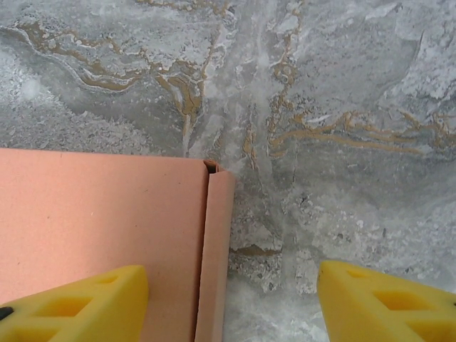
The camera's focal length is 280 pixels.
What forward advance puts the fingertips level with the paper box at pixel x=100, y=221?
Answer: 1.1 cm.
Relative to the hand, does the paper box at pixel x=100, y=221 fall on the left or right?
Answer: Left.
